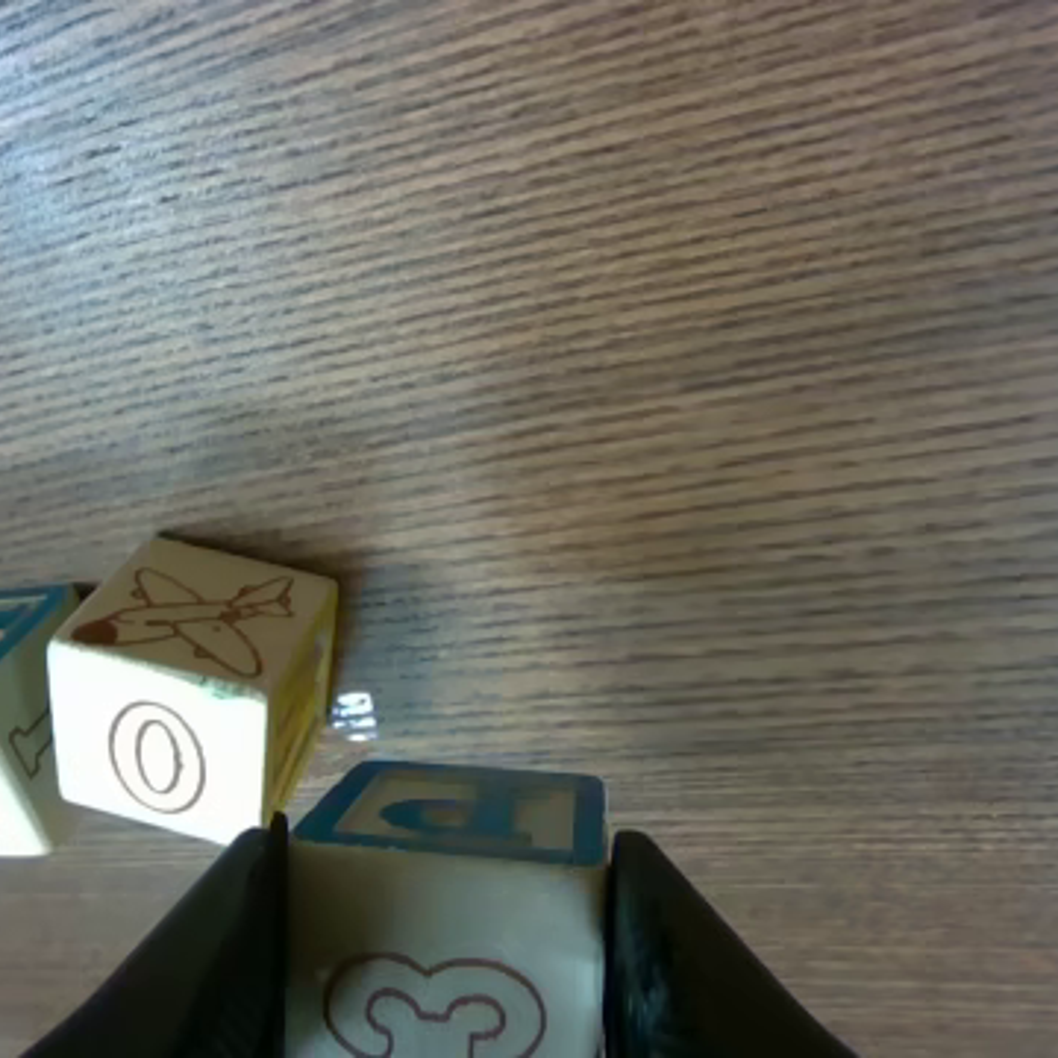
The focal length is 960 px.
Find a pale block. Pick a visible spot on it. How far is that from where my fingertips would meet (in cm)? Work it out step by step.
Where the fingertips would meet: pixel (444, 876), depth ~ 9.5 cm
Pale block: pixel (445, 891), depth ~ 8.3 cm
Forward = object depth - fingertip depth = 8.3 - 9.5 = -1.2 cm
Right of the fingertips ~ 0.0 cm
Down from the fingertips ~ -0.3 cm
Straight-line distance = sqrt(forward**2 + right**2 + down**2) = sqrt((-1.2)**2 + 0.0**2 + (-0.3)**2) = 1.2 cm
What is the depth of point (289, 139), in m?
0.116
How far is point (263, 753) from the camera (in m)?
0.124
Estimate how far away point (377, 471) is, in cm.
13.4
